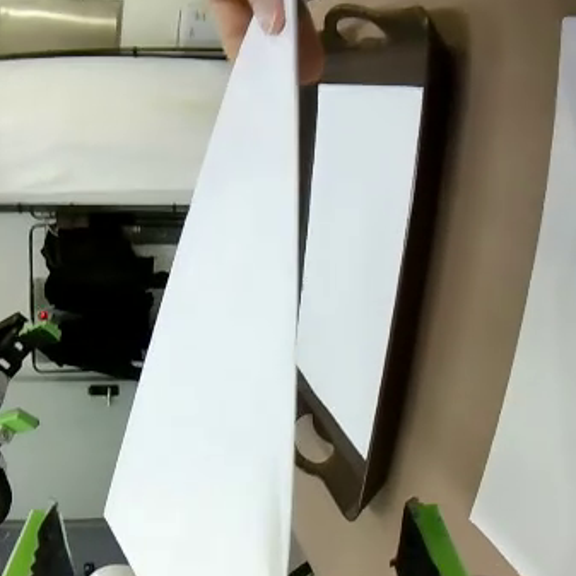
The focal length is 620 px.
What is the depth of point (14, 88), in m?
3.579
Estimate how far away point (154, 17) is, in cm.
365.7
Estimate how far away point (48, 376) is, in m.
4.630
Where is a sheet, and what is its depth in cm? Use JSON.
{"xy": [359, 197], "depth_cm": 50.6}
